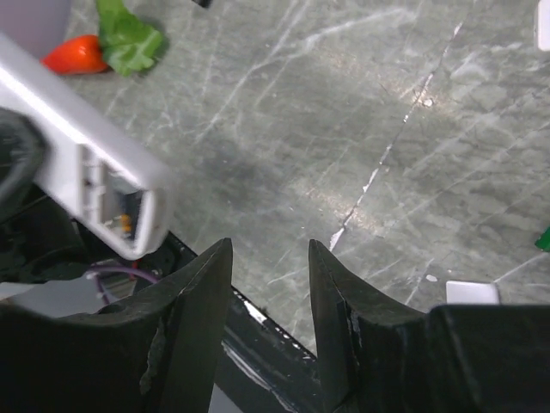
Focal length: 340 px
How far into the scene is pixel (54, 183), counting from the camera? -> 5.6 in.
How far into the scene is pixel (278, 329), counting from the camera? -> 14.0 in.
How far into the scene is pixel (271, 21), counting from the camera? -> 13.0 in.
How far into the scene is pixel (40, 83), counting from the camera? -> 4.8 in.
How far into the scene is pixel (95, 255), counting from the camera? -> 15.4 in.
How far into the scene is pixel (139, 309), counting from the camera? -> 2.9 in.
